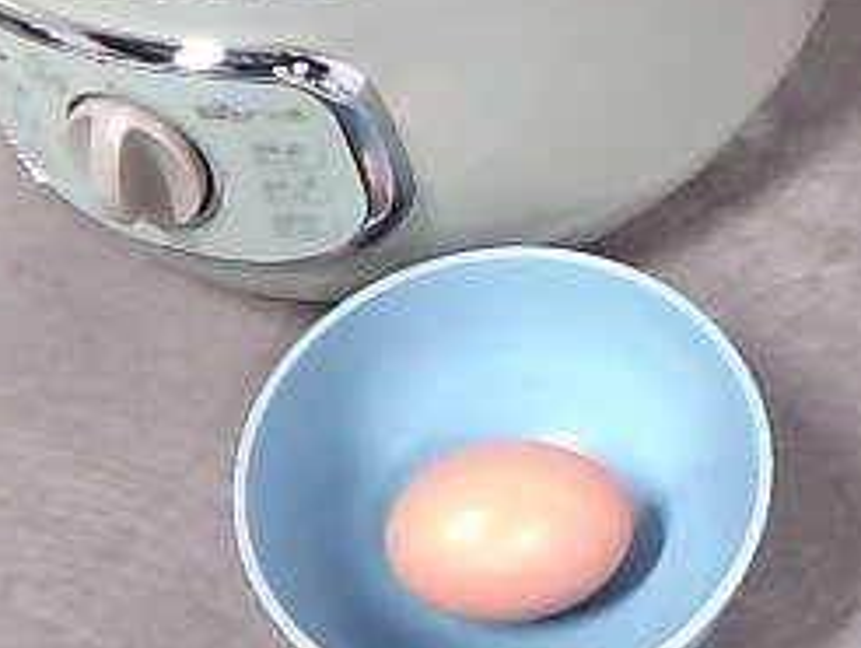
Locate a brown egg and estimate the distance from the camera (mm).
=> x=512, y=530, 365 millimetres
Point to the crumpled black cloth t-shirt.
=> No crumpled black cloth t-shirt in view, so I can't say.
